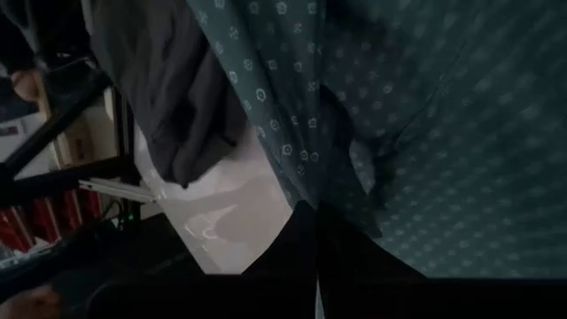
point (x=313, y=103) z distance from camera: 14 cm.
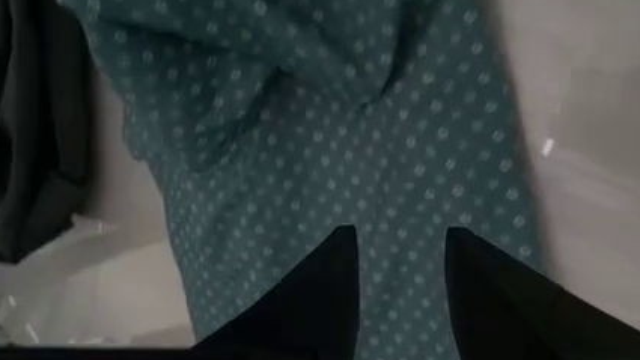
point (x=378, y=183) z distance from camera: 20 cm.
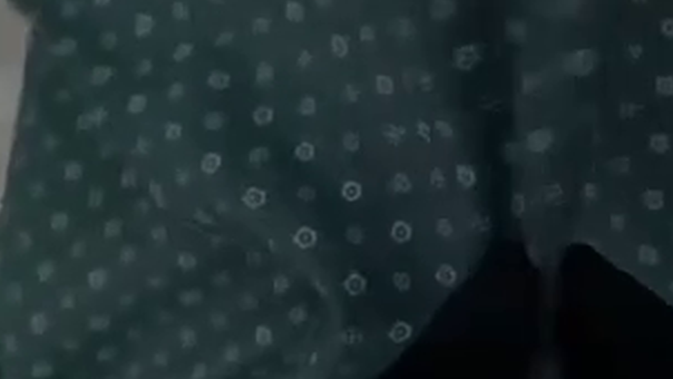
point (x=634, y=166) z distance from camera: 13 cm.
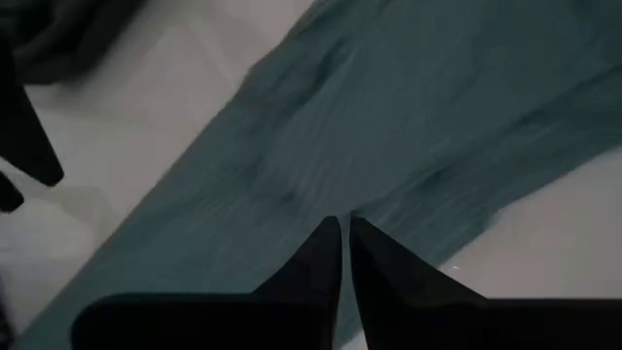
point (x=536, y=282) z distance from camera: 20 cm.
